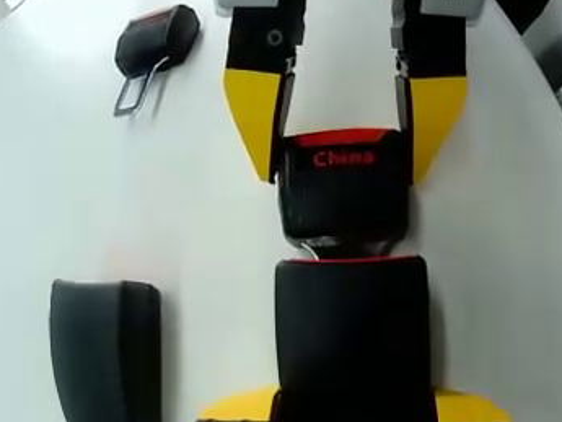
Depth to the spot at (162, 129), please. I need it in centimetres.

18.3 centimetres

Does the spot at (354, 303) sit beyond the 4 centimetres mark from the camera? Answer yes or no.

yes

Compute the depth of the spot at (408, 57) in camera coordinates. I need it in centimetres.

10.4 centimetres

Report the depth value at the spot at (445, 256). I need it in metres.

0.128 metres

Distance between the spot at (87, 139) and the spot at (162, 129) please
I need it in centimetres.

6.3 centimetres

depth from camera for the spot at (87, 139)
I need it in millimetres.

198 millimetres

